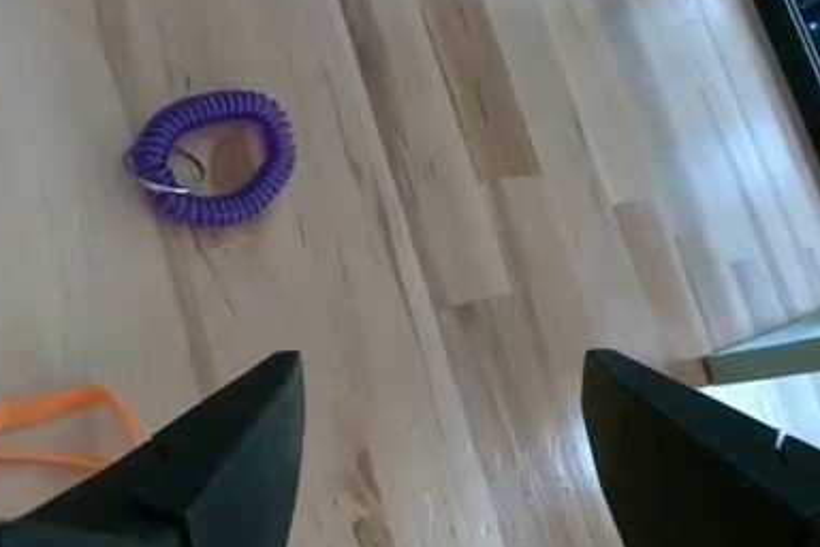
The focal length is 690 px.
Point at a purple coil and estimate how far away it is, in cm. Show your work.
Position in the image: (203, 212)
Opposite edges: (186, 99), (247, 219)
Size in pixels = √((247 − 186)² + (219 − 99)²) = 135 px
Physical size ≈ 4.2 cm
Distance from the camera = focal length × physical size / size in pixels = 690 × 4.2 / 135 = 21.5 cm
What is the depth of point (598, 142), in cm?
35.5
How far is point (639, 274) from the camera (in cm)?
34.1
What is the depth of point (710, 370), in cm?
34.7
